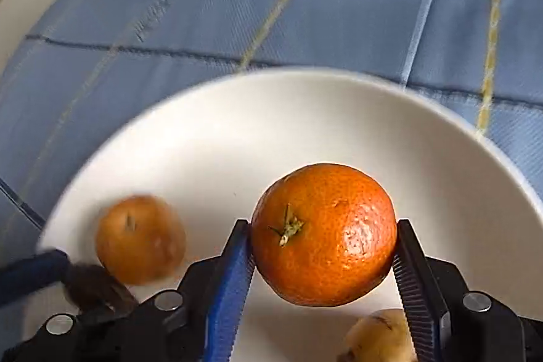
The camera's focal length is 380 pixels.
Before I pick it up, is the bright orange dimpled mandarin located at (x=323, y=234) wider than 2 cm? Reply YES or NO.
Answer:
YES.
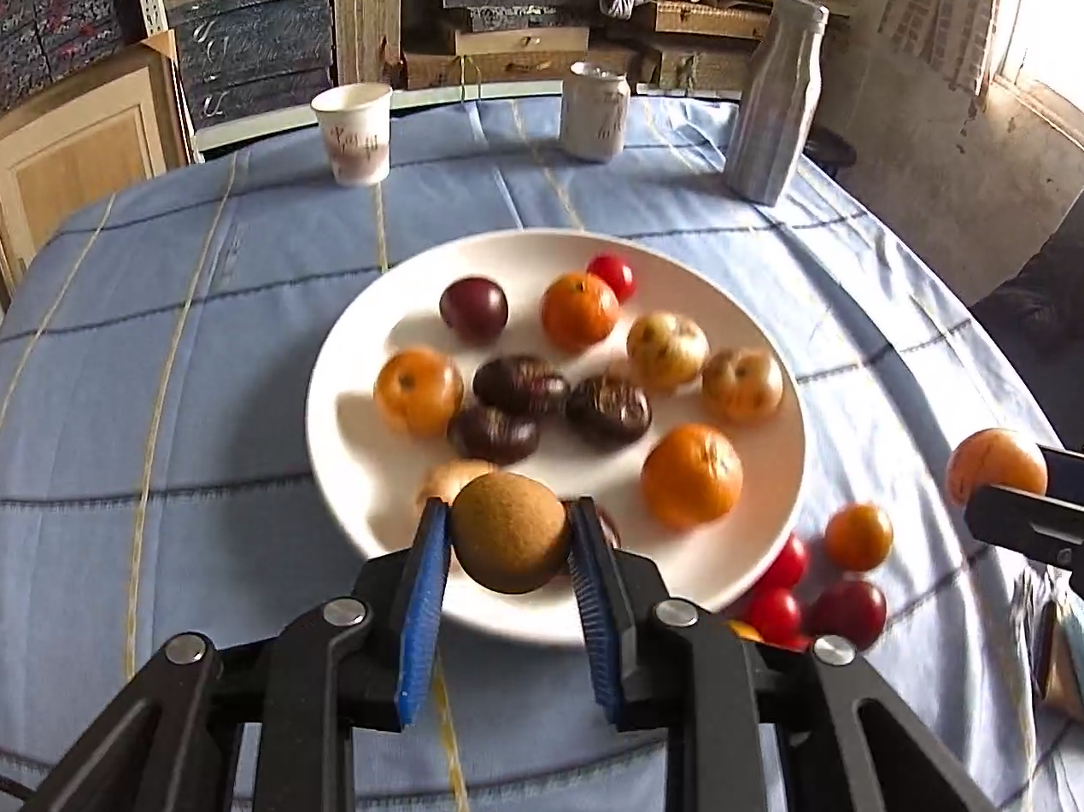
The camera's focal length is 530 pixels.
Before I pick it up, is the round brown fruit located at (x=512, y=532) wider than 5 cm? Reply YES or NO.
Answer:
NO.
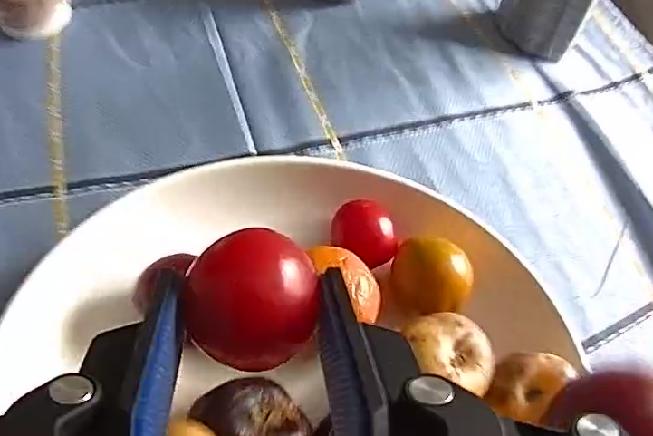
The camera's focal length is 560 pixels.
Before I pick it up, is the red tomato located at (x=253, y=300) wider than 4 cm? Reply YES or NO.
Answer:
NO.
